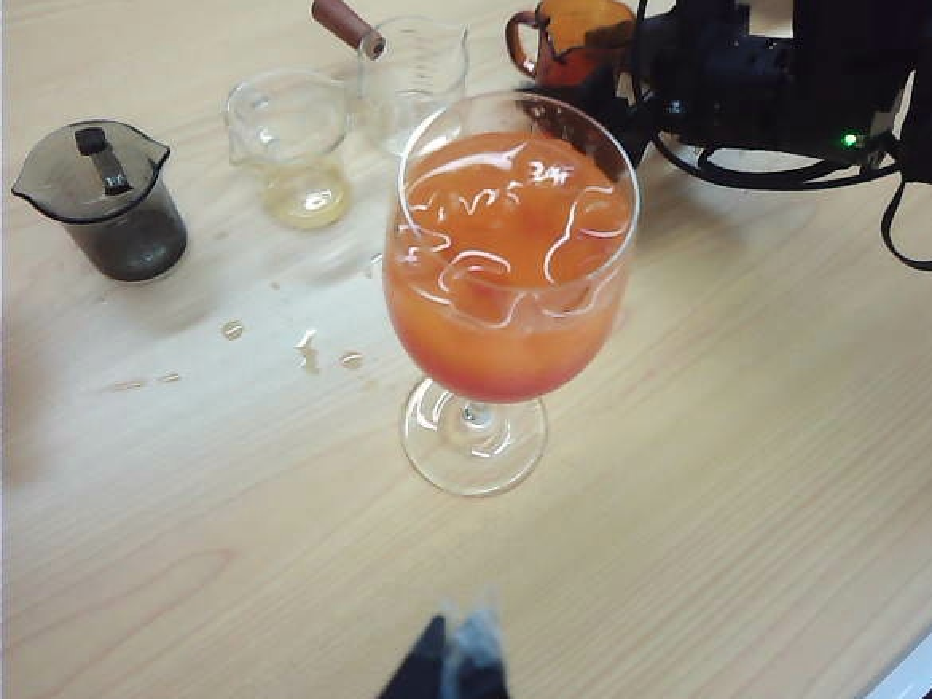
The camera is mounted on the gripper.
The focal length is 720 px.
Gripper-frame vertical error to the goblet at (510, 258), in mm? No need to be exact. Digits only. Positive means up.

+7

How far should I advance the hand so its fingertips are level with the goblet at (510, 258), in mm? No need to be exact. Digits only.

122

